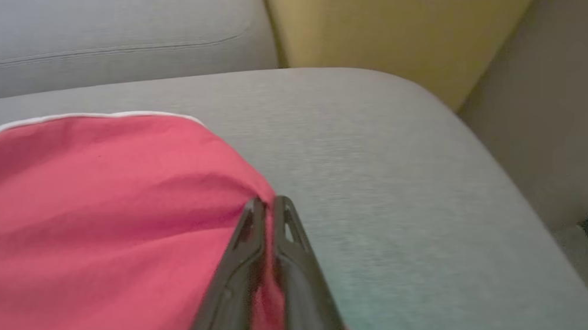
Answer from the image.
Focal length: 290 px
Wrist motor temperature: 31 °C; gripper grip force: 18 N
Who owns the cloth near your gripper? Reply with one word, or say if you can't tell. Unknown
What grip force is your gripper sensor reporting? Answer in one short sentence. The gripper is reporting a grip force of 18 N.
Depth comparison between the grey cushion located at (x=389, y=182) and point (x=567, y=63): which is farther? It would be point (x=567, y=63).
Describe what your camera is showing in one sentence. A dark gripper is at a piece of pinkish-red cloth with a white edge, which lies on a grey padded surface with a yellow area behind it.
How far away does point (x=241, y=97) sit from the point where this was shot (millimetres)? Estimated at 253 millimeters.
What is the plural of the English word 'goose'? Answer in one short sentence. The plural of 'goose' is 'geese'.
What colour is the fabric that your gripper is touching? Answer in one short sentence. The fabric is pinkish red.
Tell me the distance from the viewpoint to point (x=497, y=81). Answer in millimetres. I'd say 479 millimeters.
